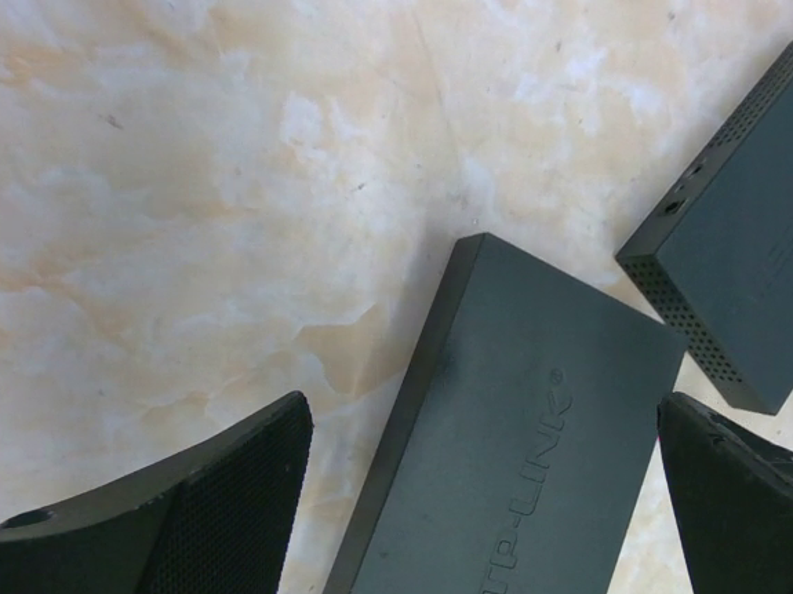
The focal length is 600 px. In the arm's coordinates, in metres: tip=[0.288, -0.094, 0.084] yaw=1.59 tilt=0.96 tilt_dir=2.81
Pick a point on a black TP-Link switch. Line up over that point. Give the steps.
Black TP-Link switch: pixel (749, 254)
Going straight down, the gripper lands at: (417, 391)
Offset right in the image ≈ 0.146 m
Offset up in the image ≈ 0.052 m
Image right, in the arm's axes = (cos(yaw), sin(yaw)) = (cos(1.59), sin(1.59)) = (-0.019, 1.000)
Image up, in the arm's axes = (-sin(yaw), cos(yaw)) = (-1.000, -0.019)
Move = offset right × image right + offset up × image up = 0.146 × (-0.019, 1.000) + 0.052 × (-1.000, -0.019) = (-0.055, 0.145) m
New position = tip + move = (0.288, -0.094) + (-0.055, 0.145) = (0.233, 0.051) m
Length of the move = √((-0.055)² + 0.145²) = 0.155 m
Lined up already (within 0.02 m)? 0.155 ≥ 0.02, so no
